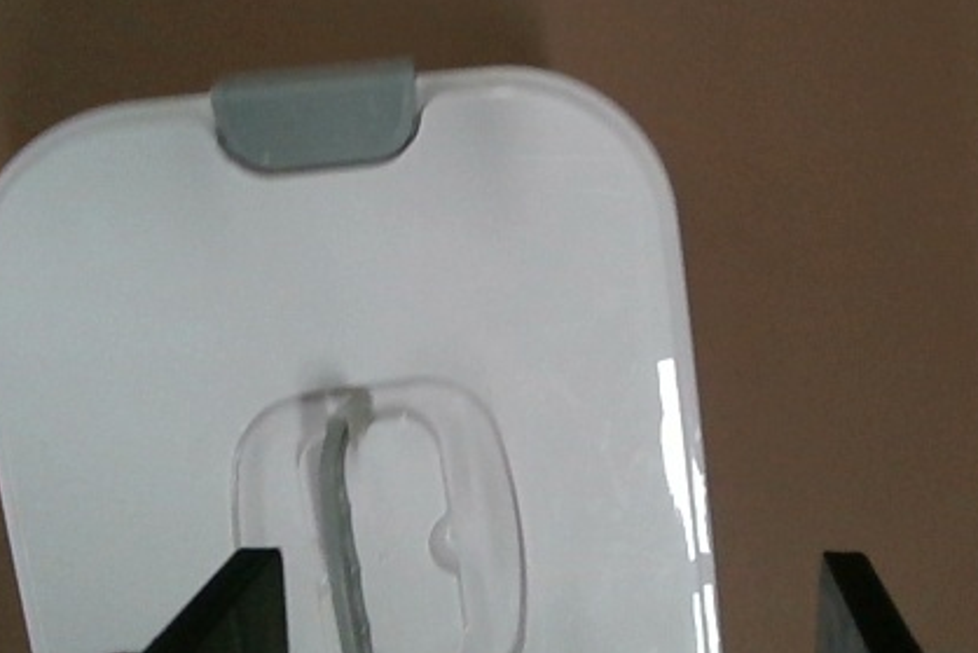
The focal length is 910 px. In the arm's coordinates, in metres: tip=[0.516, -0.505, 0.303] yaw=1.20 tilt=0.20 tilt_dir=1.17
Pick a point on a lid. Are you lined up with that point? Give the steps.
Lid: pixel (134, 293)
Spot straight below the gripper: (490, 397)
Offset right in the picture ≈ -0.113 m
Offset up in the picture ≈ 0.041 m
Picture right, in the arm's axes = (cos(yaw), sin(yaw)) = (cos(1.20), sin(1.20)) = (0.362, 0.932)
Picture up, in the arm's axes = (-sin(yaw), cos(yaw)) = (-0.932, 0.362)
Move = offset right × picture right + offset up × picture up = -0.113 × (0.362, 0.932) + 0.041 × (-0.932, 0.362) = (-0.079, -0.090) m
Target = tip + move = (0.516, -0.505) + (-0.079, -0.090) = (0.437, -0.595) m
Distance to move = √((-0.079)² + (-0.090)²) = 0.120 m
Lined up (within 0.02 m)? 0.120 ≥ 0.02, so no
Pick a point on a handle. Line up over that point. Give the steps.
Handle: pixel (345, 565)
Spot straight below the gripper: (490, 397)
Offset right in the picture ≈ -0.051 m
Offset up in the picture ≈ -0.051 m
Picture right, in the arm's axes = (cos(yaw), sin(yaw)) = (cos(1.20), sin(1.20)) = (0.362, 0.932)
Picture up, in the arm's axes = (-sin(yaw), cos(yaw)) = (-0.932, 0.362)
Move = offset right × picture right + offset up × picture up = -0.051 × (0.362, 0.932) + (-0.051) × (-0.932, 0.362) = (0.029, -0.066) m
Target = tip + move = (0.516, -0.505) + (0.029, -0.066) = (0.545, -0.571) m
Distance to move = √(0.029² + (-0.066)²) = 0.072 m
Lined up before moving (within 0.02 m)? 0.072 ≥ 0.02, so no
